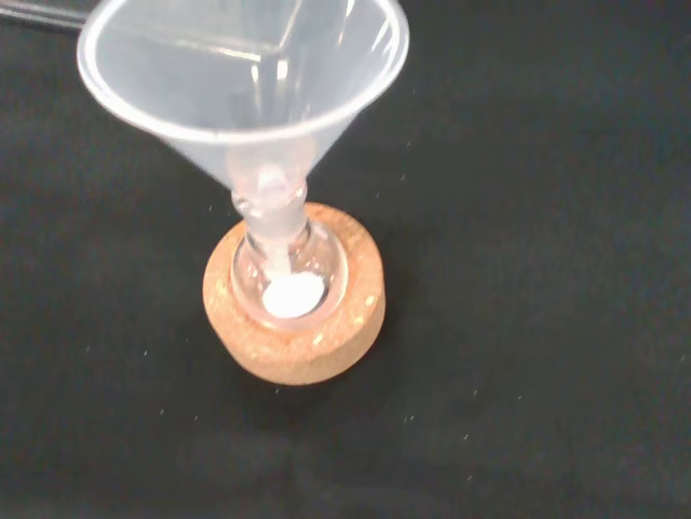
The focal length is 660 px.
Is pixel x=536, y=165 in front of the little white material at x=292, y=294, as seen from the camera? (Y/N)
N.
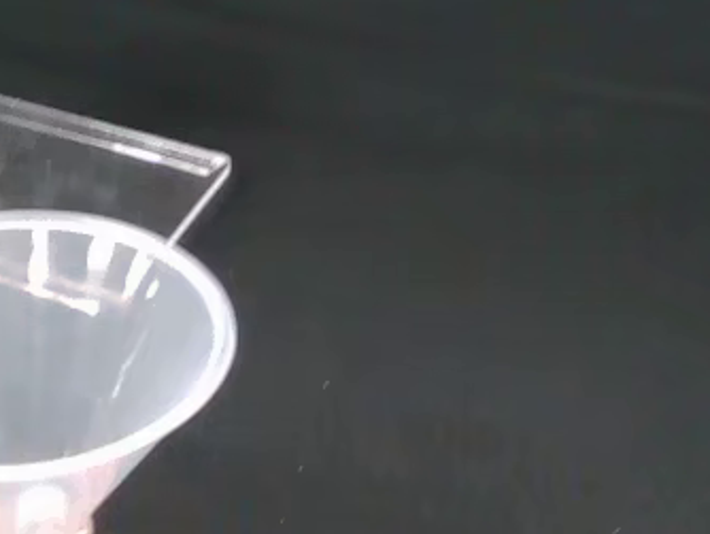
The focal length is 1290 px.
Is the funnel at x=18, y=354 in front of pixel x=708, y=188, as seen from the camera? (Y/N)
Y.
